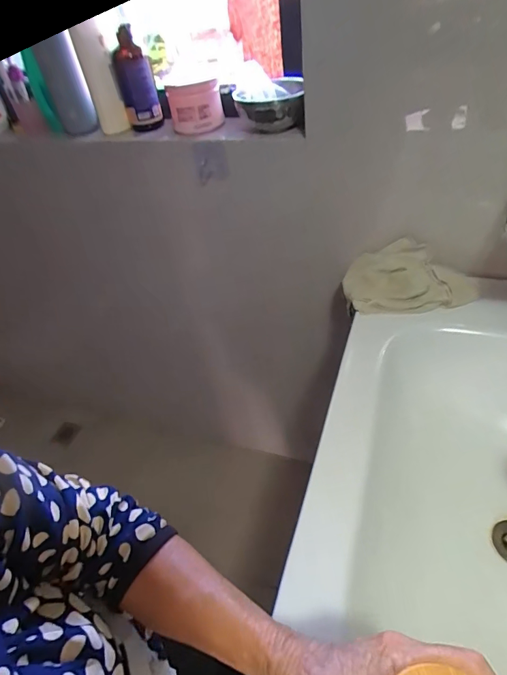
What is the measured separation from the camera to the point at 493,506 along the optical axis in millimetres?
590

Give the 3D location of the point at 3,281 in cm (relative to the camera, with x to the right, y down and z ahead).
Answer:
(-92.1, -20.7, 150.1)

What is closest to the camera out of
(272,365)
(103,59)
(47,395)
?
(103,59)

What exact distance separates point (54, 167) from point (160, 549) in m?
1.021

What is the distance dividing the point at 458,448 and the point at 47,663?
590mm

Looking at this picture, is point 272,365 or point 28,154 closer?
point 28,154

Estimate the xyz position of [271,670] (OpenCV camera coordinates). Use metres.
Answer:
(0.011, 0.205, 0.251)

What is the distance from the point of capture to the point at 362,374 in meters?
0.678

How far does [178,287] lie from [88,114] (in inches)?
21.89

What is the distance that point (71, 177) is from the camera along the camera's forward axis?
1.052 m

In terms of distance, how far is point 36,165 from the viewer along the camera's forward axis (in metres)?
1.034

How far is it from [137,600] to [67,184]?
1063 millimetres

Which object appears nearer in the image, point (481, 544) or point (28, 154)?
point (481, 544)

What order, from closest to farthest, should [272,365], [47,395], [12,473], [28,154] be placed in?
1. [12,473]
2. [28,154]
3. [272,365]
4. [47,395]

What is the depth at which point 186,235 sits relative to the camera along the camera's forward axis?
110.2 centimetres

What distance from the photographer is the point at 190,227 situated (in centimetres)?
106.2

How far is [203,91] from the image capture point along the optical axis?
745 millimetres

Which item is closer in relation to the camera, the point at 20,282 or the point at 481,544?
the point at 481,544

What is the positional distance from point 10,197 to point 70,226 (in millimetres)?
171

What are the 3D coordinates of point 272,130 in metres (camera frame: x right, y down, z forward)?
(0.036, -0.378, 0.746)

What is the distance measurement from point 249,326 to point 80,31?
0.795m

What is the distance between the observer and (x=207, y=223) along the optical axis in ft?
3.348

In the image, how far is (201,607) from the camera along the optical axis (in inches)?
11.10
